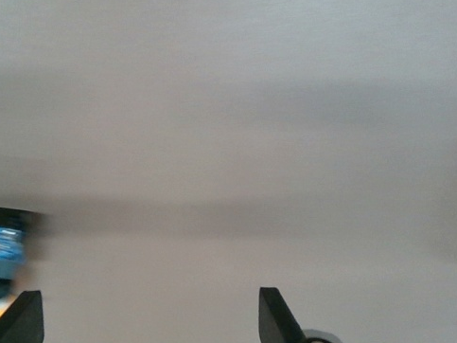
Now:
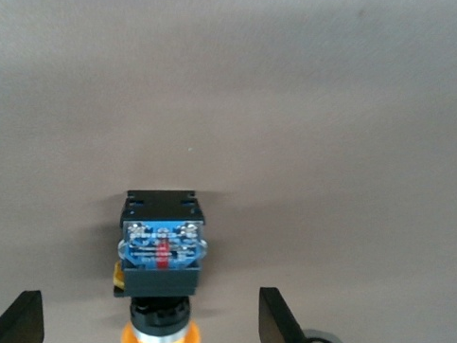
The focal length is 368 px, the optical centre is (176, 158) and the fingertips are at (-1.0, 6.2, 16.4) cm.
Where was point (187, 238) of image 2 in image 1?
[9, 240]
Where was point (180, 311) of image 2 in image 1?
[0, 288]
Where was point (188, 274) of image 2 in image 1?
[6, 264]
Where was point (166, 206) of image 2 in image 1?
out of view
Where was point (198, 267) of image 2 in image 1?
[14, 260]
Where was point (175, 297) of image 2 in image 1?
out of view
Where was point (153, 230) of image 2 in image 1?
out of view
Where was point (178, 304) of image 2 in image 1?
[0, 284]
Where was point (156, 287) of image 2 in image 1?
out of view
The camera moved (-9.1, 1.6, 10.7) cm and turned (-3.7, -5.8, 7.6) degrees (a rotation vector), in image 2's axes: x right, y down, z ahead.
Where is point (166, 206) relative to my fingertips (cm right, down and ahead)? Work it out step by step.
In image 1: out of view, so can't triangulate
Depth: about 15.6 cm
Right of the camera = (x - centre x) * depth / focal length = (166 - 176) * 15.6 / 368 = -0.4 cm
Down from the camera = (y - centre y) * depth / focal length = (206 - 158) * 15.6 / 368 = 2.0 cm
Offset = (right, down, depth) - fingertips = (-0.4, 2.0, 15.6) - (-1.0, 6.2, 16.4) = (0.6, -4.2, -0.8) cm
Would closing now pinch that exact spot? no
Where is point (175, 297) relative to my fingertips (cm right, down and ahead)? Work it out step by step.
In image 1: out of view, so can't triangulate
Depth: about 16.4 cm
Right of the camera = (x - centre x) * depth / focal length = (175 - 176) * 16.4 / 368 = 0.0 cm
Down from the camera = (y - centre y) * depth / focal length = (297 - 158) * 16.4 / 368 = 6.2 cm
Offset = (right, down, depth) - fingertips = (0.0, 6.2, 16.4) - (-1.0, 6.2, 16.4) = (1.0, 0.0, 0.0) cm
Would closing now pinch that exact spot? yes
